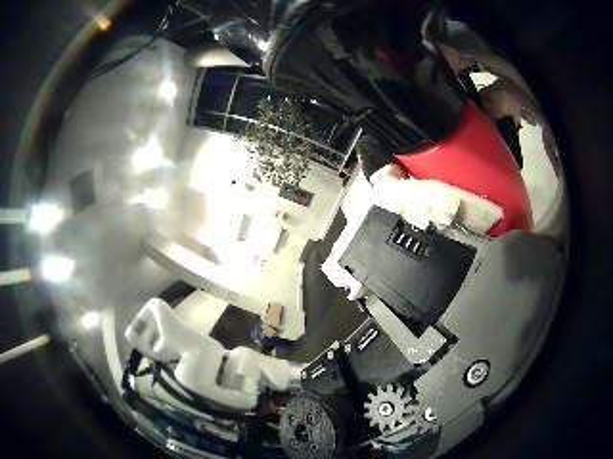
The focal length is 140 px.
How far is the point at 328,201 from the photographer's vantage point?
3.246 meters

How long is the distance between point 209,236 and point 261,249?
160.0 cm

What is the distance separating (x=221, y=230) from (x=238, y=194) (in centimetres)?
126.7

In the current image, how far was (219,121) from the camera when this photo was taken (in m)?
2.818

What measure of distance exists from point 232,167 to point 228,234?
71.76 inches

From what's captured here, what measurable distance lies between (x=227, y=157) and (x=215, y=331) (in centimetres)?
455.7

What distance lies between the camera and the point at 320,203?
326.1 cm

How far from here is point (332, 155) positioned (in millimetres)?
3644

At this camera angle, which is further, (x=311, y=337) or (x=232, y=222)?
(x=232, y=222)

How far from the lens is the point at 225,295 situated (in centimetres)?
280.7

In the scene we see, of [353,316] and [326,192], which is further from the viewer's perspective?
[326,192]

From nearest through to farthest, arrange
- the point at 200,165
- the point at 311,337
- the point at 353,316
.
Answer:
the point at 353,316, the point at 311,337, the point at 200,165

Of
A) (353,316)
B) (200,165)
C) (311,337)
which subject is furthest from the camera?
(200,165)

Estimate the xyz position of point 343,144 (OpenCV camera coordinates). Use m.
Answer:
(1.095, -2.272, 3.599)

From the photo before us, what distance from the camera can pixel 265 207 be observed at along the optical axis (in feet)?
10.956

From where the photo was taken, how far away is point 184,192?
10.498 ft

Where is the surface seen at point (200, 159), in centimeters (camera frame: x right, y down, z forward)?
(-255.6, -164.8, 287.7)

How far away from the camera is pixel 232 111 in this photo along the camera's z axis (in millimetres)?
2741

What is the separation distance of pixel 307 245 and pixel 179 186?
403.4cm

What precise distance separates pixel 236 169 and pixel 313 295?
3167 mm

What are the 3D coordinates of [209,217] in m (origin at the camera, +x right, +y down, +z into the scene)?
(-2.573, -0.258, 3.526)

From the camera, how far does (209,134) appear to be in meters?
2.676

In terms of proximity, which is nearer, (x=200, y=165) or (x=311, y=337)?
(x=311, y=337)
